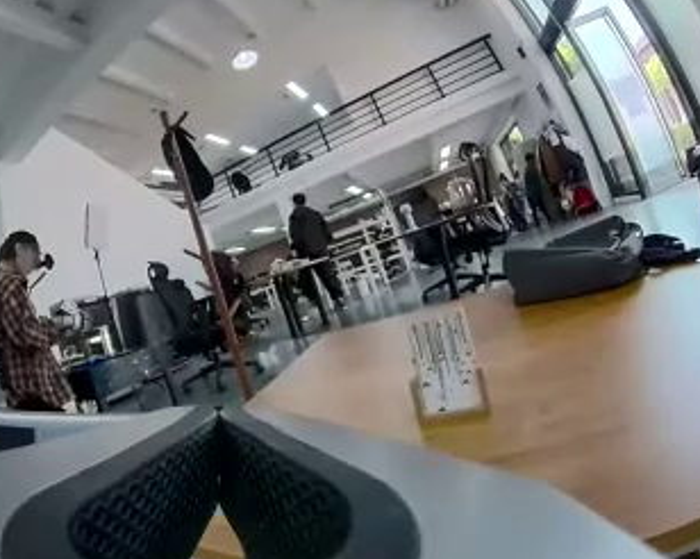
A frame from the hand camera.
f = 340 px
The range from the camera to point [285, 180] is 6.88 m.
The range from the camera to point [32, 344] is 1.03 m.
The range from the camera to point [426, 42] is 6.03 m.
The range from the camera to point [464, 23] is 5.81 m.
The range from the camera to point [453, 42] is 5.96 m.
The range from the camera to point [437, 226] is 2.19 m.
